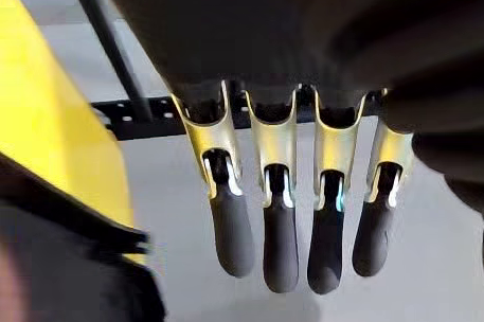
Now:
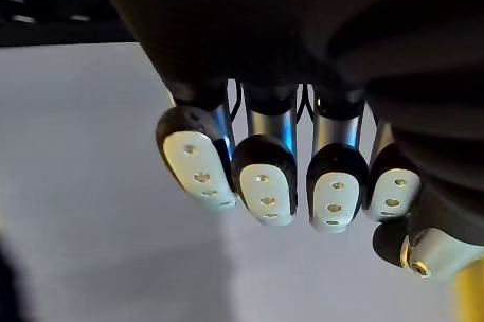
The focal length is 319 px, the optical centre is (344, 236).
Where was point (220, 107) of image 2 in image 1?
on the gripper
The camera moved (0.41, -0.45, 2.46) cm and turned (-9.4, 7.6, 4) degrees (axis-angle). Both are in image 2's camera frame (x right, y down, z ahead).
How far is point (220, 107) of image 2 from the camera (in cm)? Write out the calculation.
Match in image 1: it moves with the camera, so can't triangulate
Depth by eye ≈ 8.9 cm
